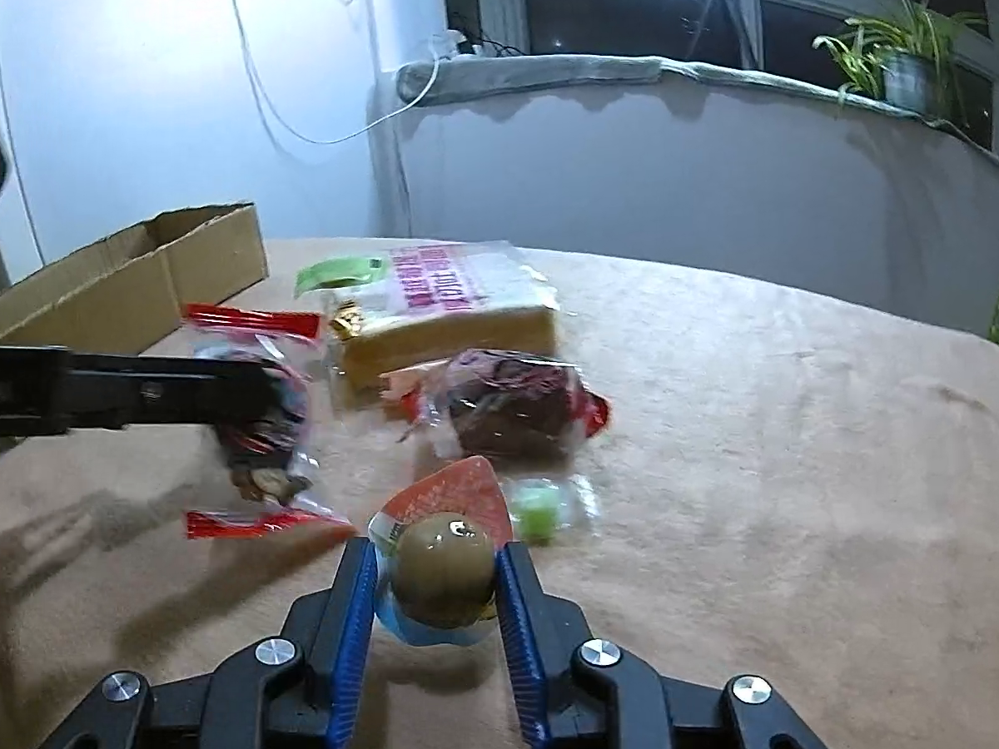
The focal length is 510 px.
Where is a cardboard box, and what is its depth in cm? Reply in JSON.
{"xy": [115, 295], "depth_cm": 27.4}
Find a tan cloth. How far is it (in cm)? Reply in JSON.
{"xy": [850, 505], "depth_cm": 14.1}
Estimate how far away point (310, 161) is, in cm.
65.4
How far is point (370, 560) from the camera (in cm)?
11.3
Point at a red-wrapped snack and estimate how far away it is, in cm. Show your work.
Position in the image: (499, 404)
Edges: (497, 458), (501, 350)
Apparent size = √((501 - 497)² + (458 - 350)²) = 108 px
Real size ≈ 3.9 cm
Distance from the camera = focal length × real size / apparent size = 510 × 3.9 / 108 = 18.4 cm
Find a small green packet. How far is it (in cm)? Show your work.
Position in the image: (336, 273)
Edges: (296, 280), (388, 264)
Apparent size = √((388 - 296)² + (280 - 264)²) = 93 px
Real size ≈ 4.7 cm
Distance from the camera = focal length × real size / apparent size = 510 × 4.7 / 93 = 25.8 cm
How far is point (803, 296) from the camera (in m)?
0.29
